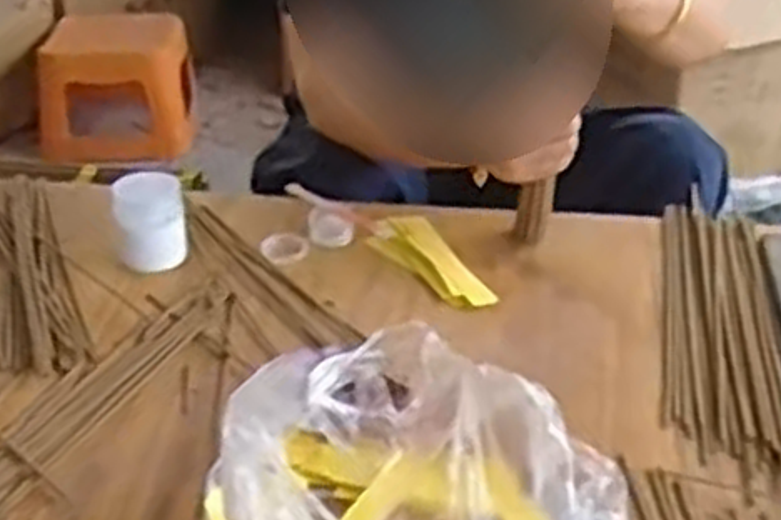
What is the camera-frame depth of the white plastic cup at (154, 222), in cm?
93.4
